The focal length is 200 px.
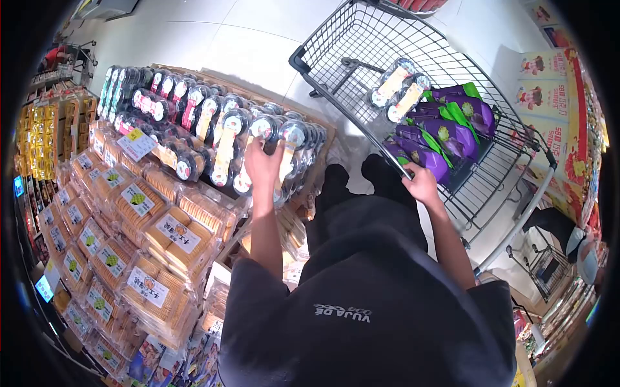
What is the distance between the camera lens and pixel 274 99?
1144 millimetres

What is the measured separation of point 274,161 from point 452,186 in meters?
0.589

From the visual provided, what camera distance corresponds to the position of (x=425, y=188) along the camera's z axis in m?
0.428

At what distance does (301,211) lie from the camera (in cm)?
92.6

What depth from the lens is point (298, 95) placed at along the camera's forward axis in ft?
3.801

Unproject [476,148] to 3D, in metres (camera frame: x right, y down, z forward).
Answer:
(0.533, -0.158, 0.463)

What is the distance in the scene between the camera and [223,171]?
1.943 feet

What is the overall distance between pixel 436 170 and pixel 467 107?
0.251m

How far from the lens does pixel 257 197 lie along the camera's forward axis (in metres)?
0.438

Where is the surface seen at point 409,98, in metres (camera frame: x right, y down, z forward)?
(0.372, -0.378, 0.625)

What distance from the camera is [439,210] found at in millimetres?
396

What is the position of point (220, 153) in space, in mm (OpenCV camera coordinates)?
(-292, -139, 572)

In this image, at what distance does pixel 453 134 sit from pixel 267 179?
0.529 metres

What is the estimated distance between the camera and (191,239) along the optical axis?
431 millimetres

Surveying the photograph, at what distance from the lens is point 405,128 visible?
2.191 ft

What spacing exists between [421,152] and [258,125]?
496mm

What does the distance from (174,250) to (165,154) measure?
32.0cm
